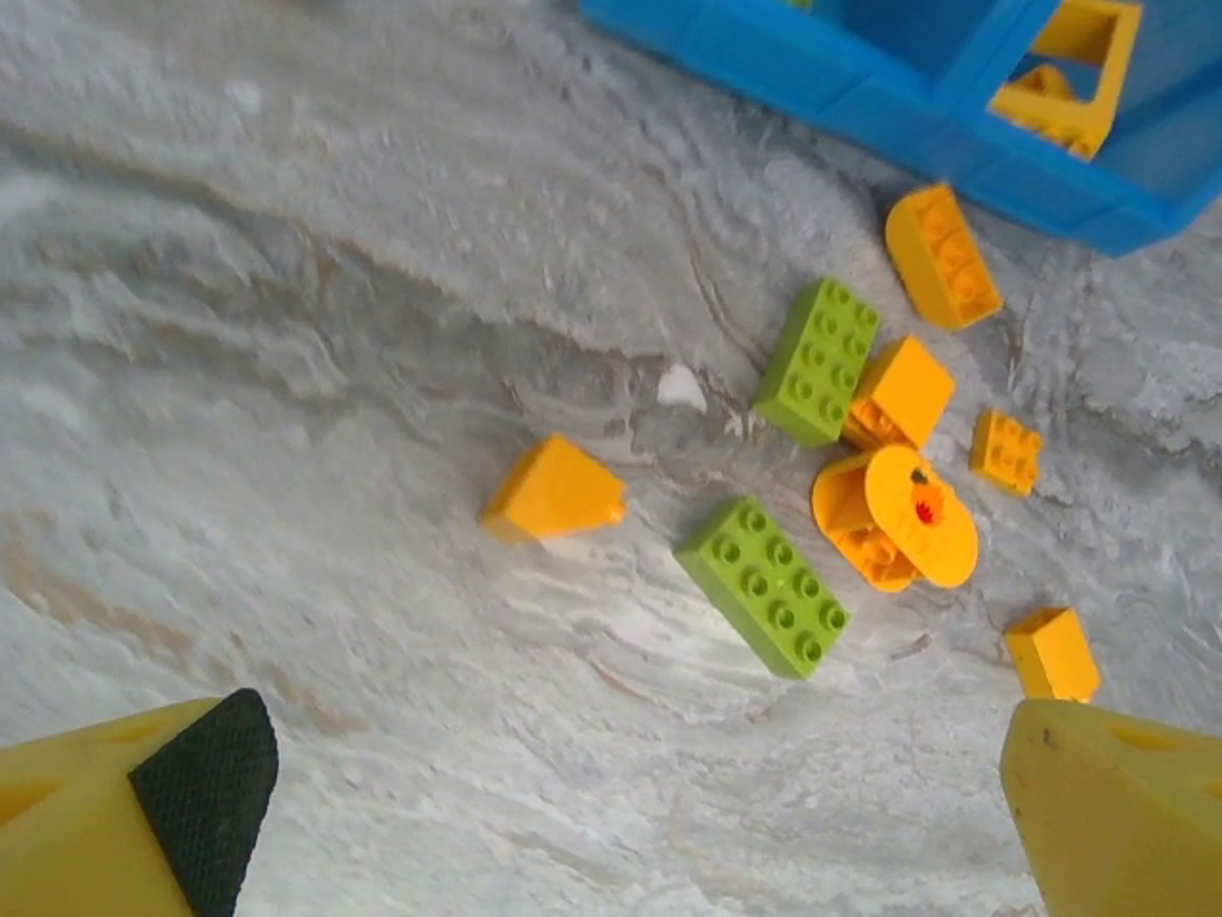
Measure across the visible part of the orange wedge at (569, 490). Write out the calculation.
Physical size ~ 3.2 cm
Edge pixels: (534, 540), (593, 458)
Apparent size = sqrt((593 - 534)**2 + (540 - 458)**2) = 101 px
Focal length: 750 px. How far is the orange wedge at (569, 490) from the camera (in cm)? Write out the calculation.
Distance = focal length * physical size / apparent size = 750 * 3.2 / 101 = 23.8 cm
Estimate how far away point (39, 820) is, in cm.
6.2
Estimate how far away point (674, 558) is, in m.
0.278
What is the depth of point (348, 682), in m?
0.225
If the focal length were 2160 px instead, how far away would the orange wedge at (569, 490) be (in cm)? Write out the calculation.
Distance = focal length * physical size / apparent size = 2160 * 3.2 / 101 = 68.4 cm
